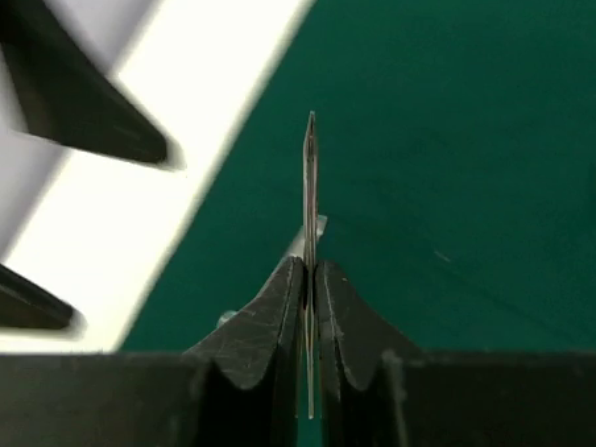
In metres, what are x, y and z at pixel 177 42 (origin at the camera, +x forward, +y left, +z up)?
(0.598, 0.141, 0.211)

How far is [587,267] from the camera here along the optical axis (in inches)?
12.63

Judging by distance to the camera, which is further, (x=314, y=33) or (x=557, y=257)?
(x=314, y=33)

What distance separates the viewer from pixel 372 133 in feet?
1.402

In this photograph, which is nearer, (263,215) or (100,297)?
(263,215)

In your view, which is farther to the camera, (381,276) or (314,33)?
(314,33)

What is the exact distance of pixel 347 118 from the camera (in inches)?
17.49

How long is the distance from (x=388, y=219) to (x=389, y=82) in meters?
0.121

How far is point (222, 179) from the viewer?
0.500 metres

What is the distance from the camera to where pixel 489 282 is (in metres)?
0.349

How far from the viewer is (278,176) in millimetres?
465

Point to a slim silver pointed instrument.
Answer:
(310, 186)

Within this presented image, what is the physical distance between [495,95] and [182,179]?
30.8cm

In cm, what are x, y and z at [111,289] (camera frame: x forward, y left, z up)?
(54.0, 19.1, -6.7)

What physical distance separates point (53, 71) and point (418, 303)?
274 millimetres

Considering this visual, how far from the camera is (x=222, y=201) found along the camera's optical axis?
49.2cm

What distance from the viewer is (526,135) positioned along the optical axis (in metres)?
0.361

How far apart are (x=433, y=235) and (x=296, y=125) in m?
0.168
